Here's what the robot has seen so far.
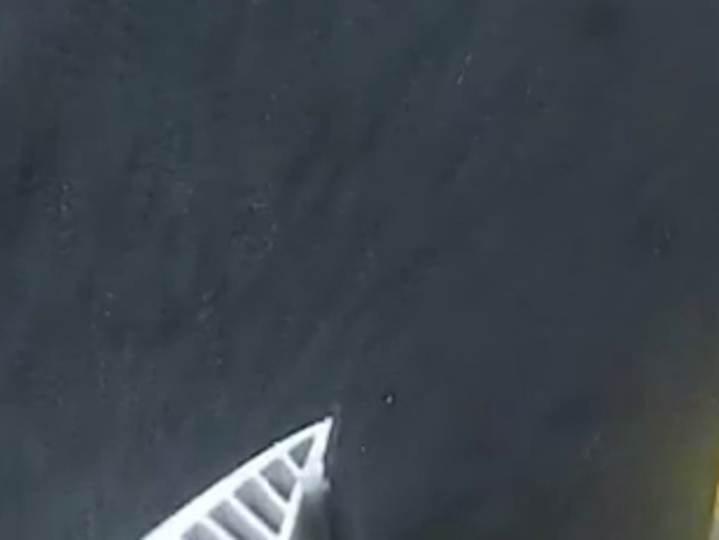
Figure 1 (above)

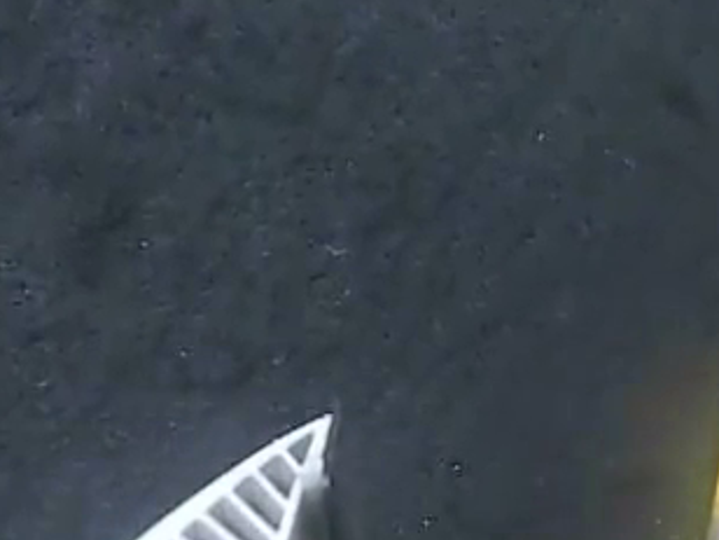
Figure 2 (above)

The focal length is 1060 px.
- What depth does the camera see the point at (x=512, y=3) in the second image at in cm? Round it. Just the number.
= 27
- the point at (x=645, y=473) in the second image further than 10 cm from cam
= yes
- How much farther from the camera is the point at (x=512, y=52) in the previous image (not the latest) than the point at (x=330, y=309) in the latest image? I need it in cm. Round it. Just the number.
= 4
